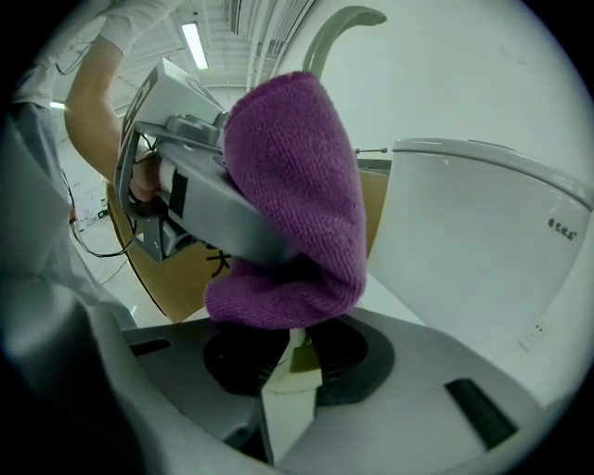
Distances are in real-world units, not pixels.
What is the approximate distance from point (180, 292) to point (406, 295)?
53.3cm

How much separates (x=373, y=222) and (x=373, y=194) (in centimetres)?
9.6

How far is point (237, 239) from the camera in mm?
65

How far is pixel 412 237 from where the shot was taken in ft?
0.714

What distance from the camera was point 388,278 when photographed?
0.271m

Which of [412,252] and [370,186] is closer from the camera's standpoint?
[412,252]

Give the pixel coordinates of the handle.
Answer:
[342, 36]

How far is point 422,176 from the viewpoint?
18.3 centimetres

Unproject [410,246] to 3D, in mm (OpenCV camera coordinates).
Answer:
(209, 25, 222)

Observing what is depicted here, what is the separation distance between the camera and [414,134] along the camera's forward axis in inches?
12.85

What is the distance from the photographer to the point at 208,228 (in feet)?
0.211

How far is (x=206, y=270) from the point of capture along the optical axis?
29.6 cm

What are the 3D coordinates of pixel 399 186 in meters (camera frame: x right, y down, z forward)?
(0.196, -0.091, 0.232)

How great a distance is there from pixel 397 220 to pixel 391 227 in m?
0.023

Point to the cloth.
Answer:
(297, 186)

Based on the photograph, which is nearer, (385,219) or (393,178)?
(393,178)

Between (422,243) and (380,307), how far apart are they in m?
0.137

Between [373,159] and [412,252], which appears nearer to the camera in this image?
[412,252]

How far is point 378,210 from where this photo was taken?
1.384ft
